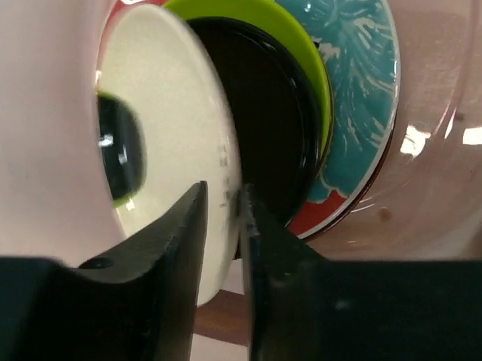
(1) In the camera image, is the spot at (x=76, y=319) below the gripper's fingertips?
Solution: Yes.
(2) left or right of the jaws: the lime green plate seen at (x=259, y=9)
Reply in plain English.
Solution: Measured against the claw, the lime green plate seen at (x=259, y=9) lies right.
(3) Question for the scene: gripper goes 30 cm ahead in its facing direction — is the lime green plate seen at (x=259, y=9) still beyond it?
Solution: No
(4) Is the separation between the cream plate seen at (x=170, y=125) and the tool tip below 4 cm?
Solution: No
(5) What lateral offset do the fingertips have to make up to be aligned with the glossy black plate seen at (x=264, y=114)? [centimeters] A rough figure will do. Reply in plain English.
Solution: Measured sideways from the fingers, the position of the glossy black plate seen at (x=264, y=114) is 2 cm to the right.
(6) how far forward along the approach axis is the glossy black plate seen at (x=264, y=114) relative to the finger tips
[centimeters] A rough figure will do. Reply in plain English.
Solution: The approach-axis offset between the TCP and the glossy black plate seen at (x=264, y=114) is 7 cm.
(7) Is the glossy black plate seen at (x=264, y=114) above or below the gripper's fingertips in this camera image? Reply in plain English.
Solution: The glossy black plate seen at (x=264, y=114) appears above the gripper's fingertips in the camera image.
